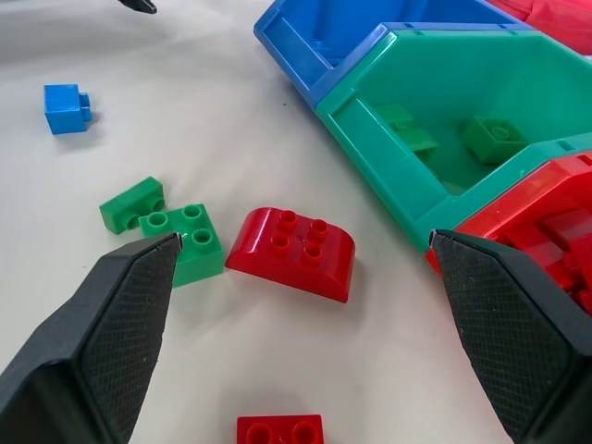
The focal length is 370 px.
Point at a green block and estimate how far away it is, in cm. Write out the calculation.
Position in the image: (142, 199)
Opposite edges: (104, 224), (162, 190)
Size in the image = √((162 − 104)² + (224 − 190)²) = 67 px
True size ≈ 3.2 cm
Distance from the camera = focal length × true size ÷ size in the image = 370 × 3.2 ÷ 67 = 17.7 cm
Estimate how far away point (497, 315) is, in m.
0.074
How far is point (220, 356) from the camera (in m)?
0.155
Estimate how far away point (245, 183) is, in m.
0.229
